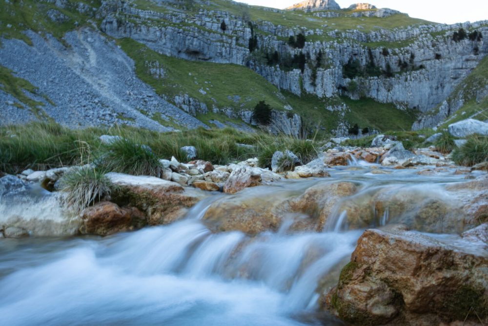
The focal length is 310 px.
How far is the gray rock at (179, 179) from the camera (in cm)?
652.3
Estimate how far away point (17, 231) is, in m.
4.945
